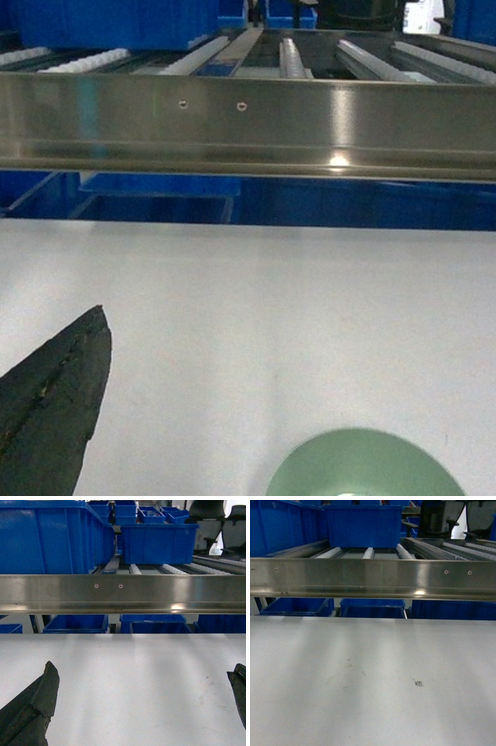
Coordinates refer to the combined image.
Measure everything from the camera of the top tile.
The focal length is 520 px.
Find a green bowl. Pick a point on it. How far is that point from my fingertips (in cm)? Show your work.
Where the fingertips would meet: pixel (328, 328), depth ≈ 10.1 cm
Green bowl: pixel (368, 477), depth ≈ 33.8 cm
Ahead = object depth - fingertip depth = 33.8 - 10.1 = 23.7 cm
Right of the fingertips ≈ 4.7 cm
Down from the fingertips ≈ 15.2 cm
Distance = sqrt(ahead^2 + right^2 + down^2) = sqrt(23.7^2 + 4.7^2 + 15.2^2) = 28.5 cm
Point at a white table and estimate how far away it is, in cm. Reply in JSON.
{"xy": [268, 317], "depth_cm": 48.4}
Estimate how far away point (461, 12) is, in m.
1.299
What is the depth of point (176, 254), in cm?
56.2
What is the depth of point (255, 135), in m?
0.531
